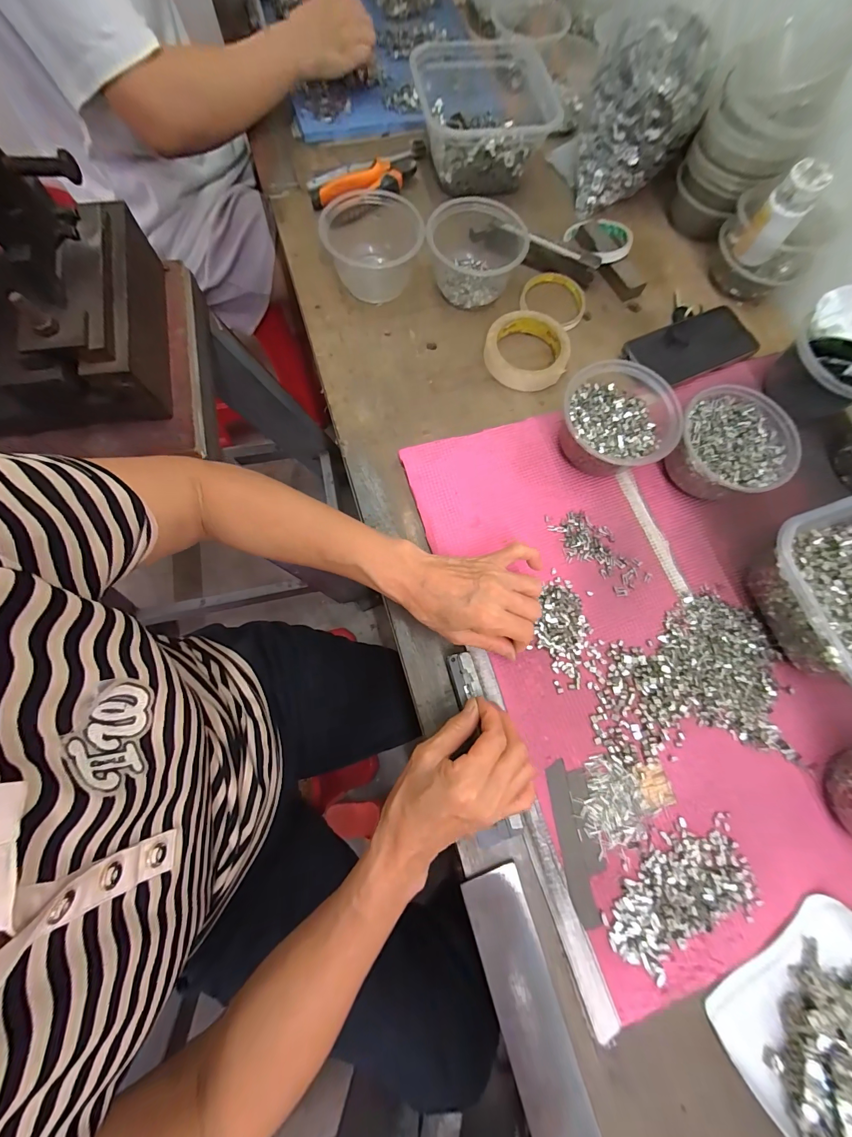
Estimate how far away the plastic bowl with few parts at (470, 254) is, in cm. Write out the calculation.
Opposite edges: (477, 196), (477, 309)
Physical span ≈ 13.7 cm
Apparent span = 309 - 196 = 113 px
Focal length ≈ 380 px
Depth = focal length * physical span / apparent span = 380 * 13.7 / 113 = 46.1 cm
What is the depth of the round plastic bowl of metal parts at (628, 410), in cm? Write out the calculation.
Opposite edges: (560, 418), (682, 418)
Physical span ≈ 12.7 cm
Apparent span = 682 - 560 = 122 px
Depth = focal length * physical span / apparent span = 380 * 12.7 / 122 = 39.6 cm
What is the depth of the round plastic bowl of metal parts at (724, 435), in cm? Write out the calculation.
Opposite edges: (666, 456), (801, 456)
Physical span ≈ 14.2 cm
Apparent span = 801 - 666 = 135 px
Depth = focal length * physical span / apparent span = 380 * 14.2 / 135 = 40.0 cm
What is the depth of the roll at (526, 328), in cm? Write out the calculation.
Opposite edges: (483, 351), (570, 351)
Physical span ≈ 10.4 cm
Apparent span = 570 - 483 = 87 px
Depth = focal length * physical span / apparent span = 380 * 10.4 / 87 = 45.4 cm
